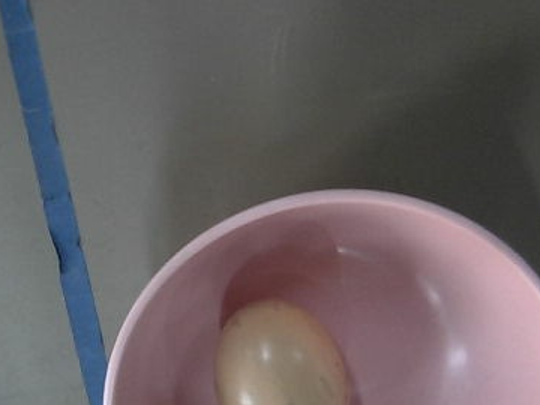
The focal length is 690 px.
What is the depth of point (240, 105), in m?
0.22
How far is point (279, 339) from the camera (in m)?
0.21
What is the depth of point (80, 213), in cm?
23.4
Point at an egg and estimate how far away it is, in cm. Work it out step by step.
Location: (282, 383)
Endpoints: (216, 386), (350, 386)
Span in pixels = 350 - 216 = 134 px
True span: about 4.2 cm
Depth = focal length * true span / span in pixels = 690 * 4.2 / 134 = 21.6 cm
